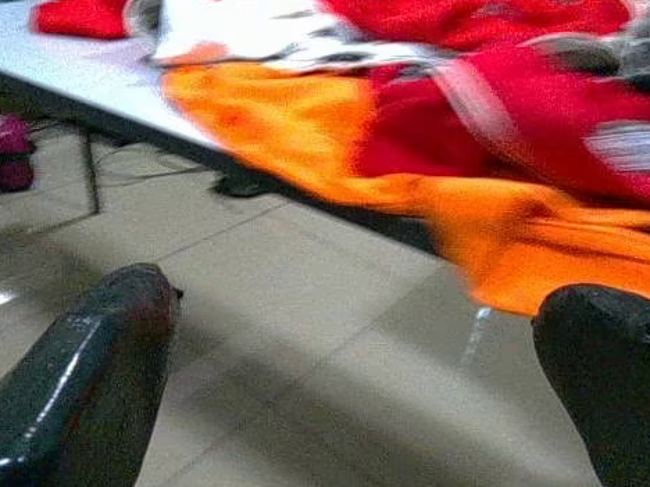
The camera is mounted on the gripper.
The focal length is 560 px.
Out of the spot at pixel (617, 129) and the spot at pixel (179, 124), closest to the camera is the spot at pixel (617, 129).
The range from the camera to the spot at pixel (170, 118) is 0.328 m.
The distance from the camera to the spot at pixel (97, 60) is 0.429 m.
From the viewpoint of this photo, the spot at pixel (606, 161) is 0.224 m away.
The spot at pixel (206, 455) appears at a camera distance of 0.937 m.
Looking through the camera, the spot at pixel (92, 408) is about 0.065 m away.
